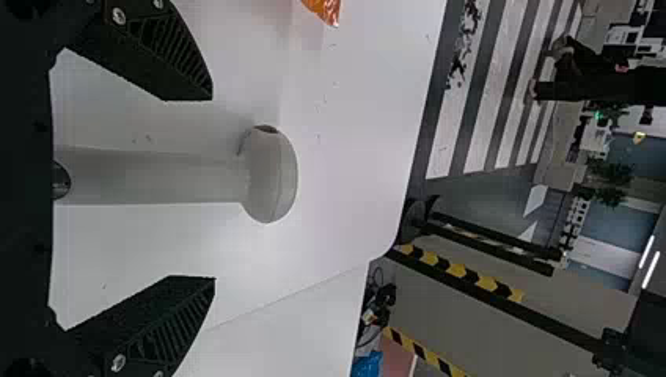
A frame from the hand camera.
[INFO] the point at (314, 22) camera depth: 30.3 cm
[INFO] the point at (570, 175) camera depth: 561.1 cm
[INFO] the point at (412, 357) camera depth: 247.9 cm
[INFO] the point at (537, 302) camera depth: 197.7 cm
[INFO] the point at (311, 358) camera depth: 51.6 cm
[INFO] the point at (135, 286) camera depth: 24.5 cm
